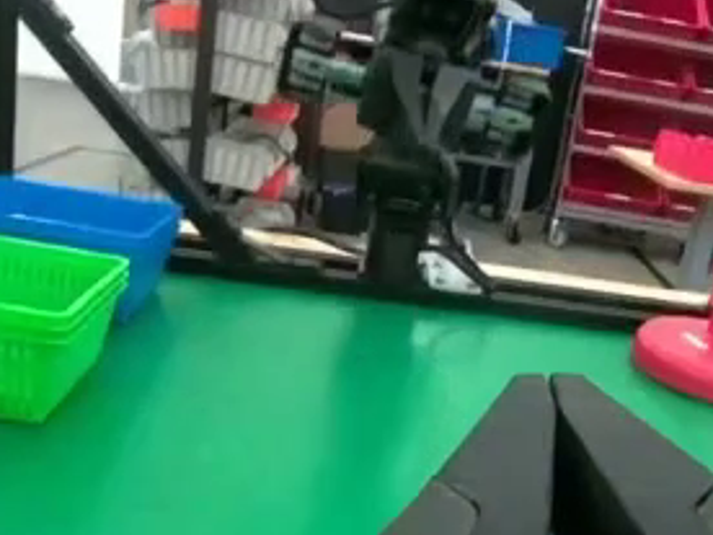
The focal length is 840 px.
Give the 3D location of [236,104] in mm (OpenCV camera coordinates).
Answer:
(-404, -566, 2978)

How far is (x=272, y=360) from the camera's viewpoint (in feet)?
2.022

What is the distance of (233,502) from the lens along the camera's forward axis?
43.7 cm

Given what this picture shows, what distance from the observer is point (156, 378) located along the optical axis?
566 millimetres

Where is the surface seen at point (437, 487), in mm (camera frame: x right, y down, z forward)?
(7, 19, 73)

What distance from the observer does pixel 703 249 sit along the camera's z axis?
2804 millimetres

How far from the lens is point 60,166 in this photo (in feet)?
14.133

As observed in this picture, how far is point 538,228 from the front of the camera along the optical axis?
15.618 feet

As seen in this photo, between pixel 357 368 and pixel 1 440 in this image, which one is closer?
pixel 1 440

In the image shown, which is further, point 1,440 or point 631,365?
point 631,365

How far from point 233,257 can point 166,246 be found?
0.345 feet

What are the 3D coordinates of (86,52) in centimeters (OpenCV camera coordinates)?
(-22.4, -18.1, 73.6)

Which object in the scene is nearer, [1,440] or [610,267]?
[1,440]

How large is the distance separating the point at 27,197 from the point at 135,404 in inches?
9.16

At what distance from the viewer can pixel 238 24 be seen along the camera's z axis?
2.779 meters

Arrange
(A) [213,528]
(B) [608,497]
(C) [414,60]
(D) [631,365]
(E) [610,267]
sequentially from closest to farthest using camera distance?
1. (B) [608,497]
2. (A) [213,528]
3. (C) [414,60]
4. (D) [631,365]
5. (E) [610,267]

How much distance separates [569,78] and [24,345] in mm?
4216

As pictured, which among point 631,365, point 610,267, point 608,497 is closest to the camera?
point 608,497

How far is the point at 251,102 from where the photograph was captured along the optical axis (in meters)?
2.878

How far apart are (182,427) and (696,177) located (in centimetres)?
237.5

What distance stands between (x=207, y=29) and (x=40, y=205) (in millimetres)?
2190

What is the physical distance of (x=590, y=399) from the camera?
0.093 meters

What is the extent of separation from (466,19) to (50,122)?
4.674m
